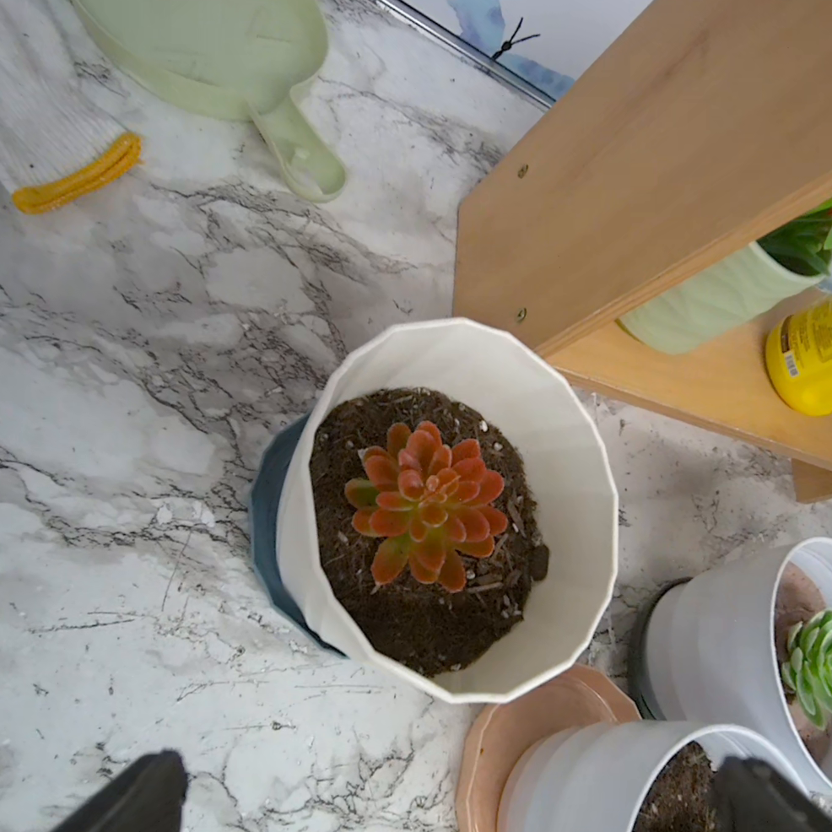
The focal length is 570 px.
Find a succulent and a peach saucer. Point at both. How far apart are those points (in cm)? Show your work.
Succulent: pixel (427, 493), depth ≈ 22.5 cm
Peach saucer: pixel (579, 697), depth ≈ 35.0 cm
Gap across the image ≈ 15.2 cm
Depth gap = 35.0 - 22.5 = 12.5 cm
Straight-line distance = √(gap across the image² + depth gap²) = √(15.2² + 12.5²) = 19.7 cm
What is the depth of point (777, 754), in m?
0.262
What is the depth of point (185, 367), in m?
0.300
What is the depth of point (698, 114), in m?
0.247
